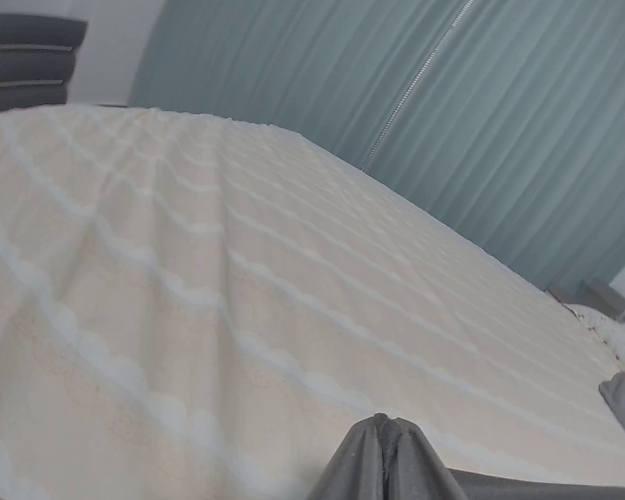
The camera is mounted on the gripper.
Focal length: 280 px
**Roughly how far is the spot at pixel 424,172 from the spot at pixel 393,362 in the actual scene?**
It comes to 1345 millimetres.

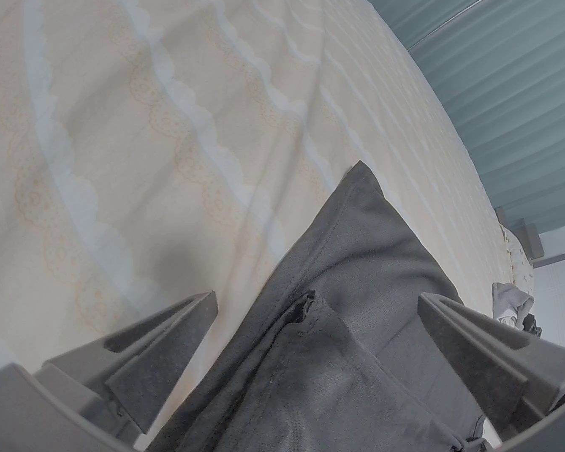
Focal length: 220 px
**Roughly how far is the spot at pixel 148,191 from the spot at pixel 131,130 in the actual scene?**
It comes to 36 millimetres.

